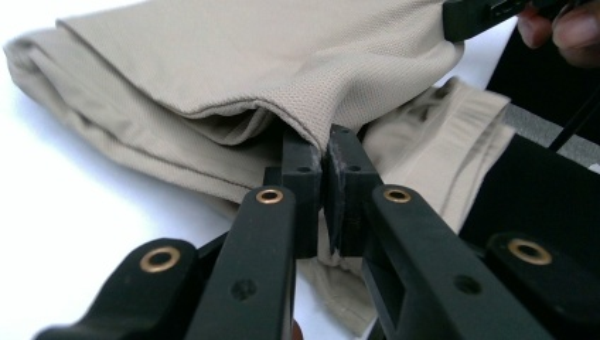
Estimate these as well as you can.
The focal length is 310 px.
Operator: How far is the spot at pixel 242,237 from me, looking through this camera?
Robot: I'd estimate 6.1cm.
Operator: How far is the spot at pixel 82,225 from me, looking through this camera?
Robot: I'd estimate 13.3cm.
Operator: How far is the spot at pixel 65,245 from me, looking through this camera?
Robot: I'd estimate 12.7cm.
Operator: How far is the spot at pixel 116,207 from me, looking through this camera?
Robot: I'd estimate 13.9cm.
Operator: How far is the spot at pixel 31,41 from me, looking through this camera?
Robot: I'd estimate 14.8cm.
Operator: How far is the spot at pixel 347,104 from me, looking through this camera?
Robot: I'd estimate 11.8cm.
